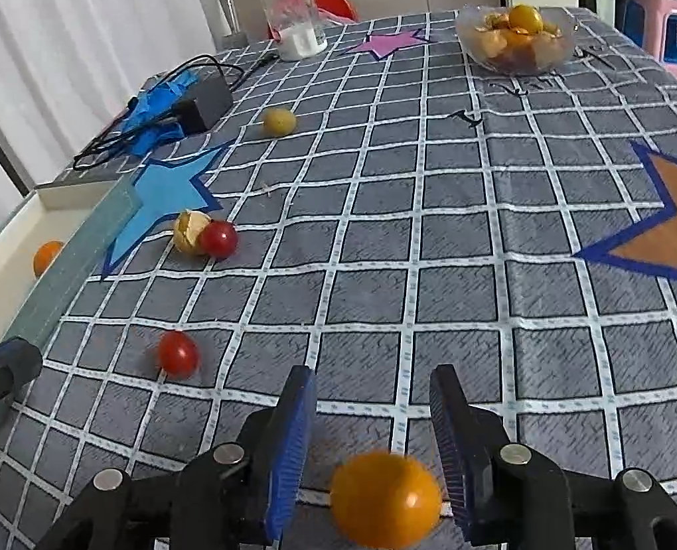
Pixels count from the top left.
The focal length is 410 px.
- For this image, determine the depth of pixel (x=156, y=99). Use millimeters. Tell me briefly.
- The z-distance from the camera to pixel (x=156, y=99) is 454 mm.
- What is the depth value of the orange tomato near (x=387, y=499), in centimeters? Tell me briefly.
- From where the picture was taken, the orange tomato near (x=387, y=499) is about 10.6 cm away.
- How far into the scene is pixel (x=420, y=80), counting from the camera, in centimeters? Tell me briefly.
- Pixel (x=420, y=80) appears at a camera distance of 35.2 cm.
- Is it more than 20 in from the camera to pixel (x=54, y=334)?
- no
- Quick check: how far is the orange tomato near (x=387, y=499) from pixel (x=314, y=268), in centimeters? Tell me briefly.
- The orange tomato near (x=387, y=499) and pixel (x=314, y=268) are 13.6 cm apart.
